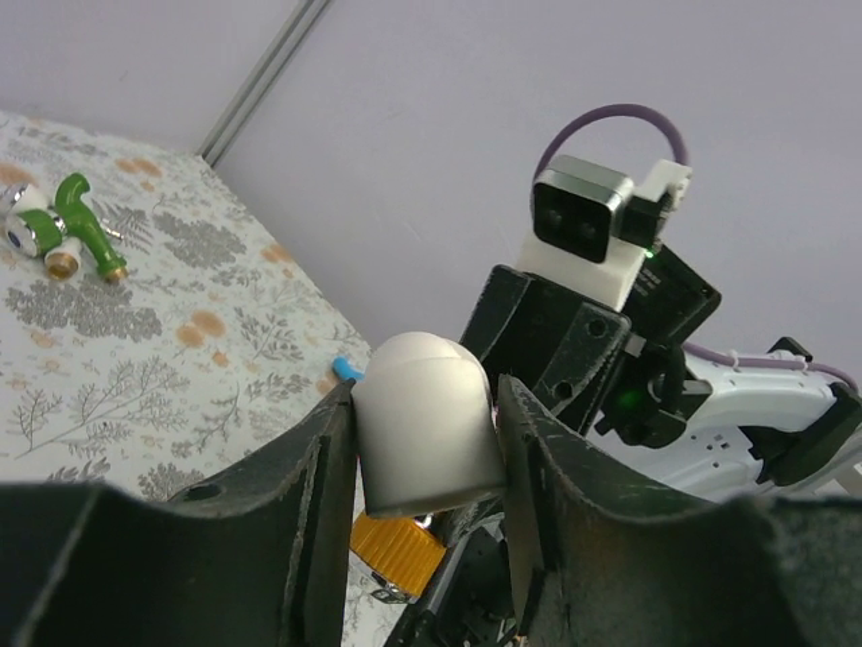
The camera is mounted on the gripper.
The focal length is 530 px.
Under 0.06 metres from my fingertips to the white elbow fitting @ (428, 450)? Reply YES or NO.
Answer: YES
